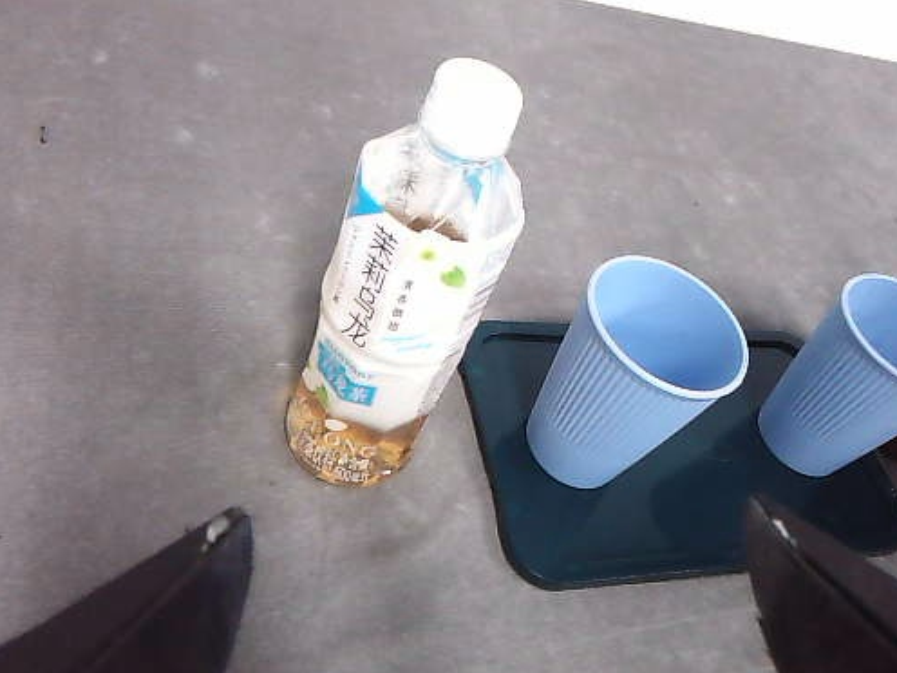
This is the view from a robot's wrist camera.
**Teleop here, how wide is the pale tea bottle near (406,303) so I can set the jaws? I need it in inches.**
about 2.4 inches

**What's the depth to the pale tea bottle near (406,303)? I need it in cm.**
about 29.4 centimetres

